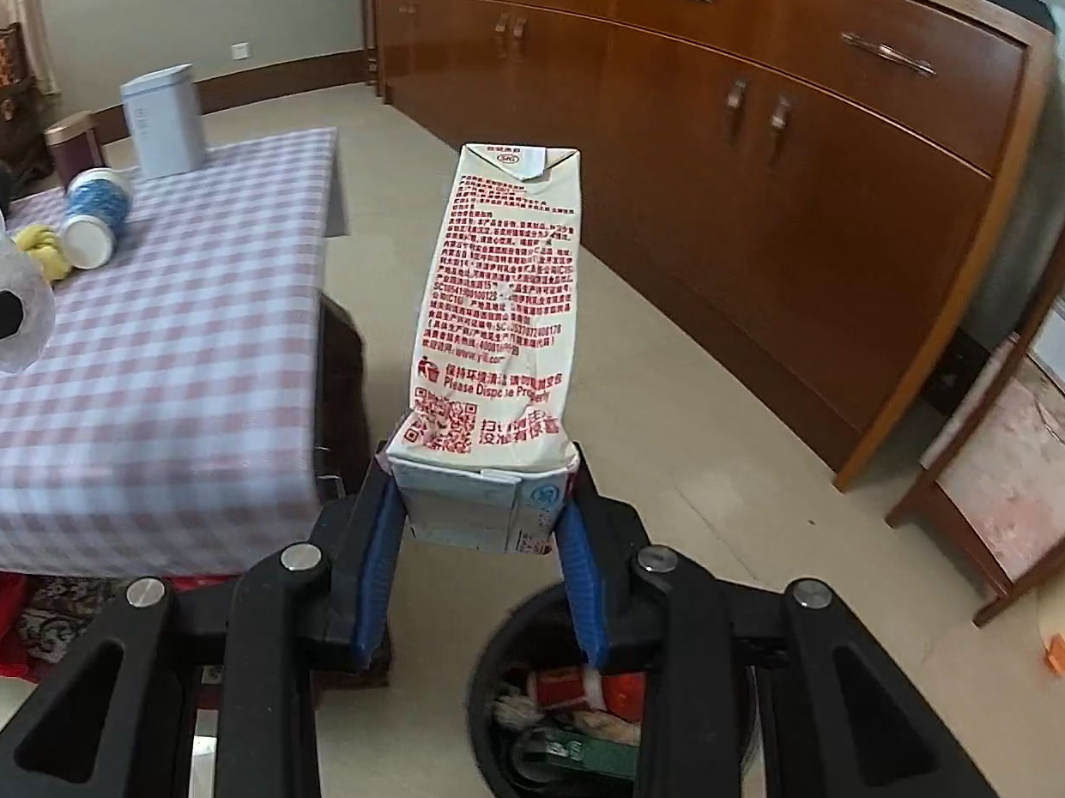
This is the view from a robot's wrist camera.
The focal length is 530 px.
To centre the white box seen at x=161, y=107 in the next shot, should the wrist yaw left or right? Left.
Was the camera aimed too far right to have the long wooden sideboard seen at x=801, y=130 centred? No.
